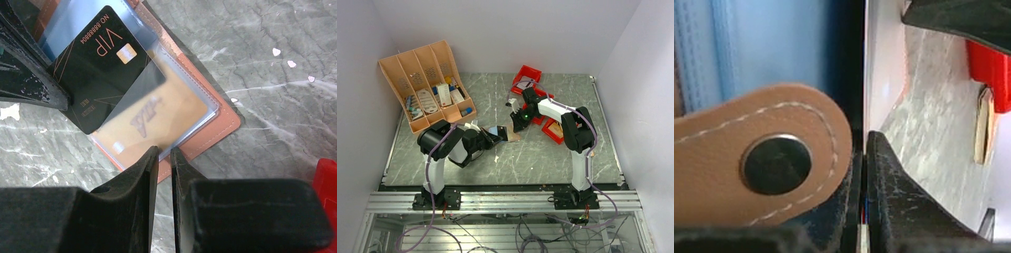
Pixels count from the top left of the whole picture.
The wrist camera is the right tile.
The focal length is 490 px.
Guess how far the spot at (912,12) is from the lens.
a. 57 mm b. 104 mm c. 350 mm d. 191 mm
d
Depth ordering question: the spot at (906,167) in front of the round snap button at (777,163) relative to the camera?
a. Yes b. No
b
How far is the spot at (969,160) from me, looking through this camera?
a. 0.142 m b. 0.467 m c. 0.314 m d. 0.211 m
b
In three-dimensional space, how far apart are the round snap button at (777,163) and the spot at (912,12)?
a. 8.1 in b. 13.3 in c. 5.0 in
c
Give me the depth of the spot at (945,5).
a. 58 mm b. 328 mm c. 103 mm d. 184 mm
d
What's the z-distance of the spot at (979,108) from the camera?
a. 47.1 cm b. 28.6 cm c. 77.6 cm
a
